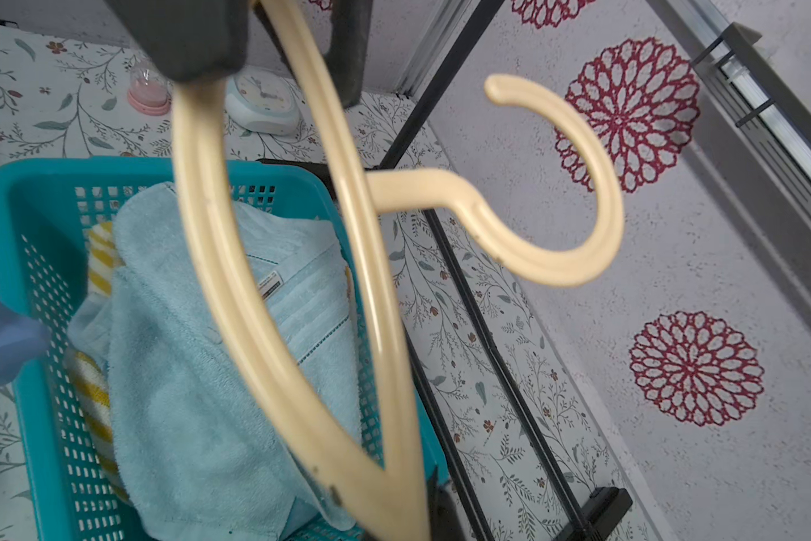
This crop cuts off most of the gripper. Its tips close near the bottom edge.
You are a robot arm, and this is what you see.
fingertip distance (the light blue terry towel at (213, 477)) (mm) = 262
